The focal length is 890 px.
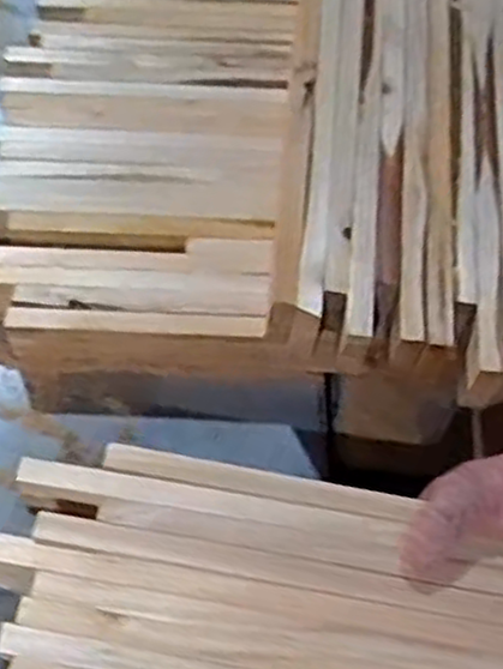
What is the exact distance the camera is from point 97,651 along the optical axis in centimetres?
55.1

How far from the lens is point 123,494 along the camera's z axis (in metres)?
0.603

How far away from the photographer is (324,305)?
65.5 cm

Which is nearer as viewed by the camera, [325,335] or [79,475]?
[79,475]

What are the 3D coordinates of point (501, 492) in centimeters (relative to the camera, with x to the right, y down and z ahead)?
(15.9, 10.1, 57.7)

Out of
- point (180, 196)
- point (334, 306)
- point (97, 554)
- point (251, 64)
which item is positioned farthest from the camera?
point (251, 64)

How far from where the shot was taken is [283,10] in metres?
0.859

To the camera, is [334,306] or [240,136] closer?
[334,306]

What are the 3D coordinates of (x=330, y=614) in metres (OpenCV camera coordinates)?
(0.050, 0.177, 0.568)

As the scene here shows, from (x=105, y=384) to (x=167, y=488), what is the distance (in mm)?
162

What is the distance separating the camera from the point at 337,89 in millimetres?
836

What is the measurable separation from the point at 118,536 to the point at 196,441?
0.144 m

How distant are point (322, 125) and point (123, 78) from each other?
208mm

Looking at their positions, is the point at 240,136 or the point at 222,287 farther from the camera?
the point at 240,136

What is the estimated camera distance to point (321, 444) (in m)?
0.724

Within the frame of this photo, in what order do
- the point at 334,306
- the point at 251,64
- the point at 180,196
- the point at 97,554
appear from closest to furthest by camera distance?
the point at 97,554
the point at 334,306
the point at 180,196
the point at 251,64

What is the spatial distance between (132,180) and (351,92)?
0.221 metres

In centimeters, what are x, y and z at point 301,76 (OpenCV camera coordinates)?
(4.3, -22.3, 76.8)

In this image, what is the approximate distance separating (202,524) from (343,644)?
0.384ft

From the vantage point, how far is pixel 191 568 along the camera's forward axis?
578 mm

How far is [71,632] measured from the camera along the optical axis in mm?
557

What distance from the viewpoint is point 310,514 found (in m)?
0.601

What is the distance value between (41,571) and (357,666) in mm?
208
